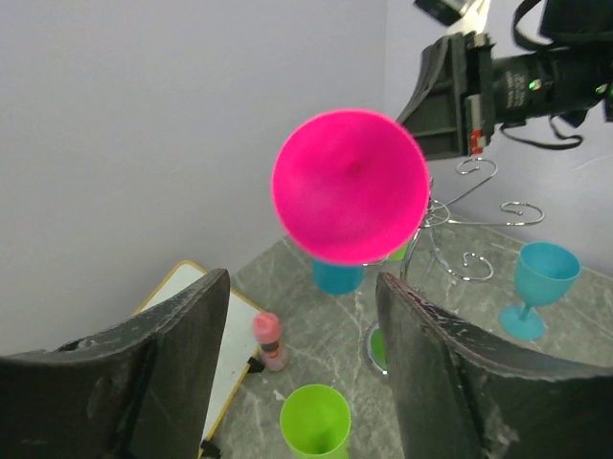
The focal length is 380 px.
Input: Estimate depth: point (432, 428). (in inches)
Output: Looks like 3.3 inches.
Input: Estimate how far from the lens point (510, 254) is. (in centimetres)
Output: 81.4 centimetres, roughly.
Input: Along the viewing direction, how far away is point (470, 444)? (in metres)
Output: 0.068 metres or so.
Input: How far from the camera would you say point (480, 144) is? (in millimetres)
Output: Somewhere near 314 millimetres.
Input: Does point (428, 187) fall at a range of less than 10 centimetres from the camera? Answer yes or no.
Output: No.
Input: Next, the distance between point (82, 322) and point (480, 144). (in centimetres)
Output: Around 65.8 centimetres, point to point.
